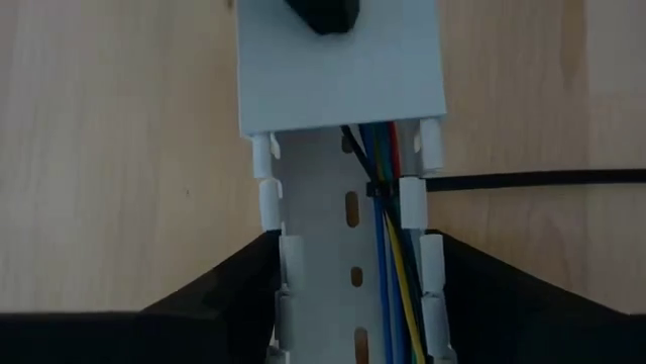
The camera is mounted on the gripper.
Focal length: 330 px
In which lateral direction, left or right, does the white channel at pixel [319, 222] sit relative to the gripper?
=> Left.
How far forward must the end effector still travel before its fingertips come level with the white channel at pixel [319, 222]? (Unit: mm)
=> 15 mm.
